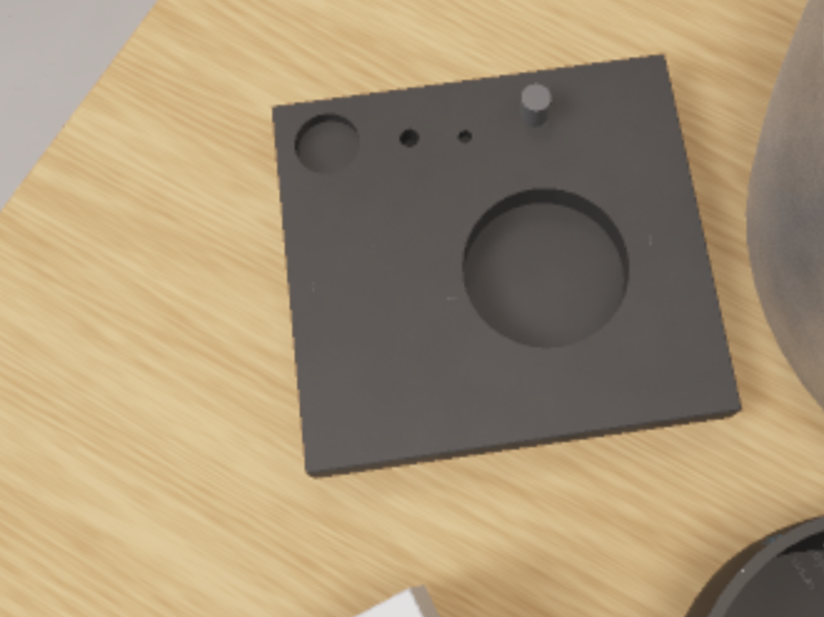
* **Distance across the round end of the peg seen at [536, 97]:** 9 mm
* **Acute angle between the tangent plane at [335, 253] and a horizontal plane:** 0 degrees
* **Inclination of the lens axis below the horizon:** 75 degrees
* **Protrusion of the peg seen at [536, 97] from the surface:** 12 mm
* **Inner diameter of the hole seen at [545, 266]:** 52 mm
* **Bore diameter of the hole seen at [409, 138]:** 6 mm
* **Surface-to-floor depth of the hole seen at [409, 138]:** 8 mm
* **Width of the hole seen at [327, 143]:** 21 mm
